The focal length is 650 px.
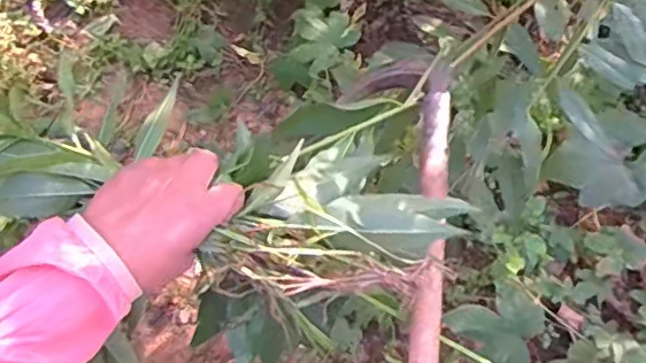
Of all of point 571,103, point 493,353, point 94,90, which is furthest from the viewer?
point 94,90

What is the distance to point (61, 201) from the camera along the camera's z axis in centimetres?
49.3

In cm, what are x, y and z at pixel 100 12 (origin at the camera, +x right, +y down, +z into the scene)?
(-56.3, -42.9, 163.2)

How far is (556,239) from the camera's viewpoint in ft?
4.77

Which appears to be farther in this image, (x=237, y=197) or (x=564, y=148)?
(x=564, y=148)

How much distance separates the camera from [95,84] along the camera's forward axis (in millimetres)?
1600

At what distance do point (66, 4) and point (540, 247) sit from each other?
4.119 ft

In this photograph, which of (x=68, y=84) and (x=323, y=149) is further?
(x=68, y=84)

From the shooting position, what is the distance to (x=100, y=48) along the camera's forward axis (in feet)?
5.23

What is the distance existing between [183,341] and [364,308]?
0.40 meters

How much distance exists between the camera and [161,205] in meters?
0.46

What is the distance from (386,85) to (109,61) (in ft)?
3.73

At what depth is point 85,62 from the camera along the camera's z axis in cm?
160.2

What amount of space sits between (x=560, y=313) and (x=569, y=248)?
14.2cm

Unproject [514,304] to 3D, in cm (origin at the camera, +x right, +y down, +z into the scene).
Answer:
(36.1, 23.4, 125.2)

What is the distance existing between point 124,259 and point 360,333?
41.21 inches

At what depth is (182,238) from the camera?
0.46m

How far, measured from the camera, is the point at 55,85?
1.62 meters

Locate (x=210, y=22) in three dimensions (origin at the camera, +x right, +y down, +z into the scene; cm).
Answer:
(-29.0, -41.1, 167.9)

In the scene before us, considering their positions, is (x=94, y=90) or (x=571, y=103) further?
(x=94, y=90)

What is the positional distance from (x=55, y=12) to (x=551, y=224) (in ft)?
4.18

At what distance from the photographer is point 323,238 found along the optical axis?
49.0cm

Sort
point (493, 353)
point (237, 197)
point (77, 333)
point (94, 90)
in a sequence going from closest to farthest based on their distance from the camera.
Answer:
point (77, 333)
point (237, 197)
point (493, 353)
point (94, 90)
